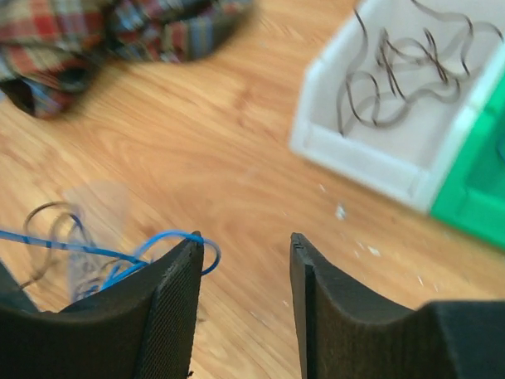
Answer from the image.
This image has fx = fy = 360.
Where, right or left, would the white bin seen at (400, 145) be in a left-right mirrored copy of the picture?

left

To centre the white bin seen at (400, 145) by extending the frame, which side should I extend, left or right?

right

